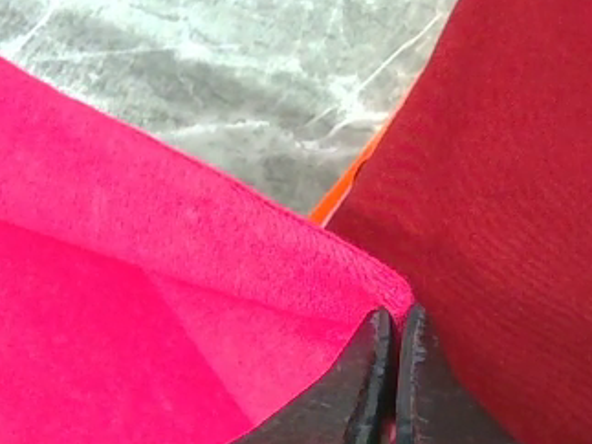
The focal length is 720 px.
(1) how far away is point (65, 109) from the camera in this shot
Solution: 181 millimeters
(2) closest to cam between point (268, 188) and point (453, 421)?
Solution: Point (453, 421)
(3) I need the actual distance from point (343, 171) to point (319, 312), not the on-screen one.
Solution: 102 millimeters
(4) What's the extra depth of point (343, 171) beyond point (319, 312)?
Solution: 94 millimeters
